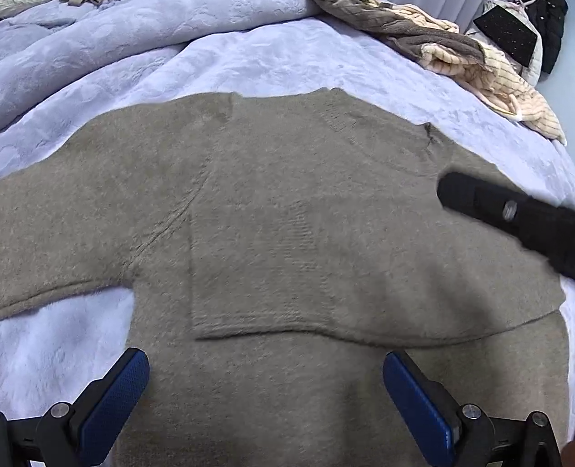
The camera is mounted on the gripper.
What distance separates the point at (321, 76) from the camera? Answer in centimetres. 29.7 centimetres
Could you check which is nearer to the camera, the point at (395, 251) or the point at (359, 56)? The point at (395, 251)
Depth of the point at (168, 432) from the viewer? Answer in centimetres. 10.6 centimetres
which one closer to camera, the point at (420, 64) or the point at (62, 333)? The point at (62, 333)
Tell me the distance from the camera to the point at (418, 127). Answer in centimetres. 29.3 centimetres
